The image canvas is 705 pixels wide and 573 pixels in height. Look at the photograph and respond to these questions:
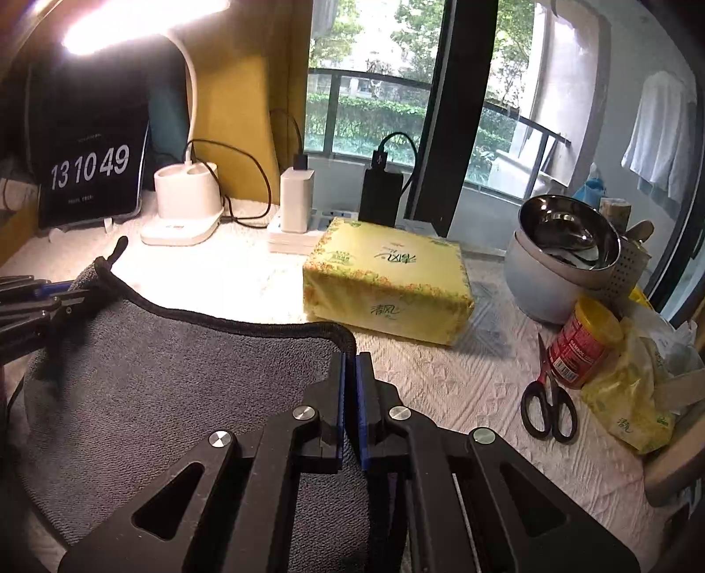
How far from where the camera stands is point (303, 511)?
0.10 m

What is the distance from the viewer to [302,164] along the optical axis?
0.822 ft

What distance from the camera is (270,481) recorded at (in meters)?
0.05

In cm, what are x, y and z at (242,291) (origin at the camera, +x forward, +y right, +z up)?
(22.4, -9.2, -0.3)

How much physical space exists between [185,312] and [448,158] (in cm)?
39.5

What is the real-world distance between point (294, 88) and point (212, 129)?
10.9cm

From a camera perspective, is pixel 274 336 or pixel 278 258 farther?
pixel 278 258

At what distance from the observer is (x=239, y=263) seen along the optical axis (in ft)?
0.84

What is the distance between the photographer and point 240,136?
10.17 inches

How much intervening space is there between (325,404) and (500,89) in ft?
9.12

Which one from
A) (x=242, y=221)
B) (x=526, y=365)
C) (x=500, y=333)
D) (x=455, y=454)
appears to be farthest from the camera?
(x=242, y=221)

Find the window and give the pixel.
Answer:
(375, 88)

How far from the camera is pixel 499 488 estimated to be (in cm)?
4.3

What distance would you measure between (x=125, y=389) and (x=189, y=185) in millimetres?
242

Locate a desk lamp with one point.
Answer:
(131, 26)

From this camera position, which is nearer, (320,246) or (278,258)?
(320,246)

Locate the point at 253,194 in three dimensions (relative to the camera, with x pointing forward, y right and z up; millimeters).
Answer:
(318, -121, 120)

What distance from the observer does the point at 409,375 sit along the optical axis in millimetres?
175

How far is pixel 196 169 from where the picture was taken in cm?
27.9
